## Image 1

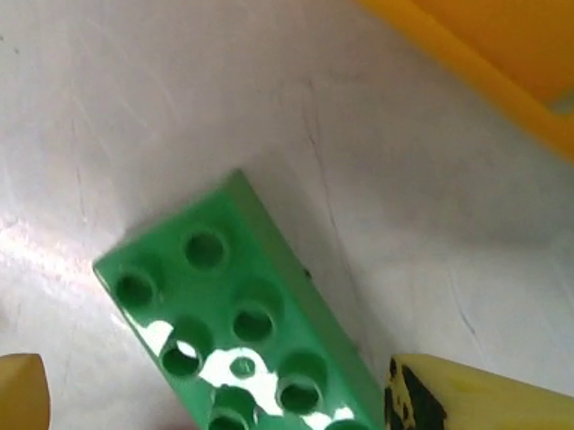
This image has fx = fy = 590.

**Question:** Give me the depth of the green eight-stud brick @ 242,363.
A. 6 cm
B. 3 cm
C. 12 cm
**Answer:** C

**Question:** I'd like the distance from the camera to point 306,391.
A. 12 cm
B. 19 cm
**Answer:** A

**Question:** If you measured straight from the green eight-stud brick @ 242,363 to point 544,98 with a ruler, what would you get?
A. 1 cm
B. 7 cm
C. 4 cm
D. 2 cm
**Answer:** B

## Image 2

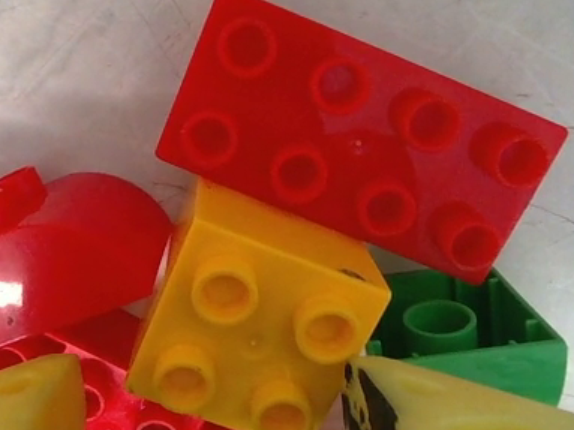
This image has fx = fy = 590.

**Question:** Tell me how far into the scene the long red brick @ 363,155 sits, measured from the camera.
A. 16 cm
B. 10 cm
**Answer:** B

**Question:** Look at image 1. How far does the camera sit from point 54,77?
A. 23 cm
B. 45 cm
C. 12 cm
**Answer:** C

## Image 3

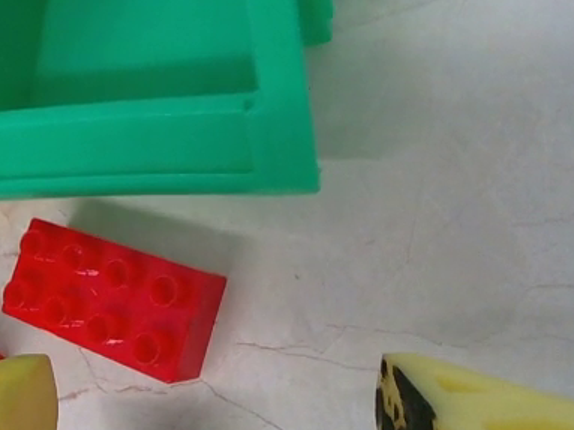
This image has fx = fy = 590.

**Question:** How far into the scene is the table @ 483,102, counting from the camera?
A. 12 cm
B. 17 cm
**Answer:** B

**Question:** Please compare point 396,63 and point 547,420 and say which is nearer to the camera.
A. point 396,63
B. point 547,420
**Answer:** B

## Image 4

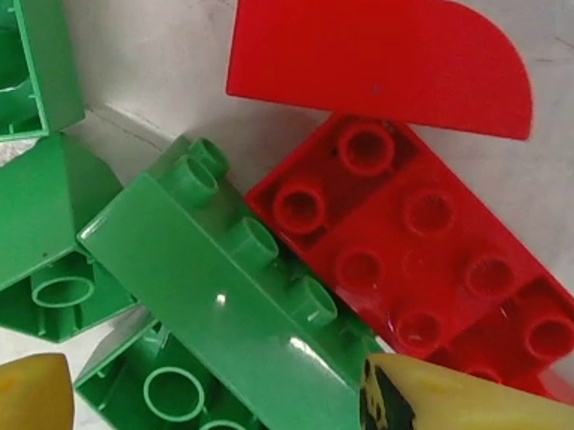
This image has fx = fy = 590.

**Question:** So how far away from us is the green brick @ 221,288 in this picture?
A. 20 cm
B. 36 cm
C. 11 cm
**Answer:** C

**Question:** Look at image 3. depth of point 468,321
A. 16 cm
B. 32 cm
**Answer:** A

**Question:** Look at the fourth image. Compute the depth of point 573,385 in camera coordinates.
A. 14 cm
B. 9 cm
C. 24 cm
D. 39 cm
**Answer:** A

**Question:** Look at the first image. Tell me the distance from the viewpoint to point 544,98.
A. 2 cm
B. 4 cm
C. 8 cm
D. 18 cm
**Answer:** C

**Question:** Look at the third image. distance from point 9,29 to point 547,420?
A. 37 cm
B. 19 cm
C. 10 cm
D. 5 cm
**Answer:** B

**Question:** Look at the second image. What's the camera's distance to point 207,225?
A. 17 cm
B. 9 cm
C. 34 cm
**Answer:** B

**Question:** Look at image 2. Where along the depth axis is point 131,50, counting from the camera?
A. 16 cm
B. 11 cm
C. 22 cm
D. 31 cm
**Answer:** B

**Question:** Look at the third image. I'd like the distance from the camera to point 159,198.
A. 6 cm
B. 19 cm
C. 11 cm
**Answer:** B

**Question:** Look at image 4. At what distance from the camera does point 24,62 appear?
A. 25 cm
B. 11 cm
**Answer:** B

